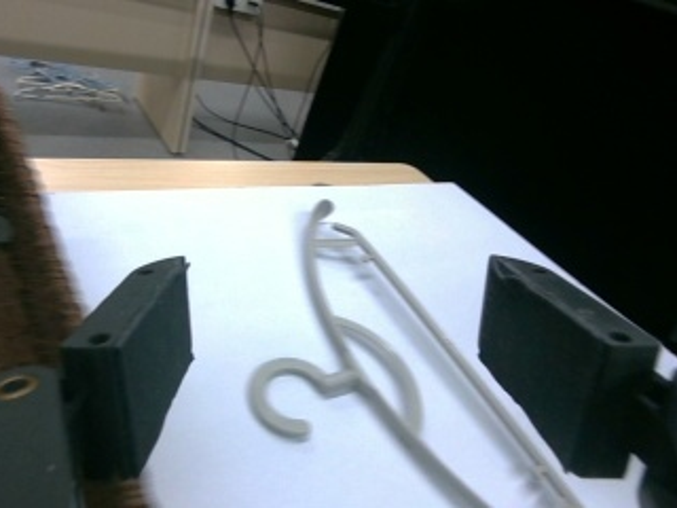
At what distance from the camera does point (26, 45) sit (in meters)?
1.467

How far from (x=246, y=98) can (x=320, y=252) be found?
169.9 cm

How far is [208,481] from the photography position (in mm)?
266

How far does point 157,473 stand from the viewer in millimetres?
257

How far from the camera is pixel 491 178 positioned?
4.525ft

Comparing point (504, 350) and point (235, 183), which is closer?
point (504, 350)

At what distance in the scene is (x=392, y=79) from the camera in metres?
1.511

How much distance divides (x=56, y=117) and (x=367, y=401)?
6.473 feet

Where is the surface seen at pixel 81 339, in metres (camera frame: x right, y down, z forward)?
(-0.038, 0.013, 0.065)

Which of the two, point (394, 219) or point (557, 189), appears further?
point (557, 189)

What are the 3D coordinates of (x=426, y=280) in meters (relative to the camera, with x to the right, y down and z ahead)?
(0.099, 0.030, 0.535)

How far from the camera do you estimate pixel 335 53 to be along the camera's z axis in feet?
4.960

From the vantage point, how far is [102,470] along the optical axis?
0.068 meters

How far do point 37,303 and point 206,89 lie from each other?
1986 millimetres

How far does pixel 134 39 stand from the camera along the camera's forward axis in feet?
5.259

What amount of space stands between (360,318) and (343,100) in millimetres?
1328

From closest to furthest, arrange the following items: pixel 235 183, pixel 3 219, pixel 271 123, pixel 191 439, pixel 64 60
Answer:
pixel 191 439, pixel 3 219, pixel 235 183, pixel 64 60, pixel 271 123

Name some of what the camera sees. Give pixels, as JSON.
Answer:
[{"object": "hanger", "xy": [350, 358]}]
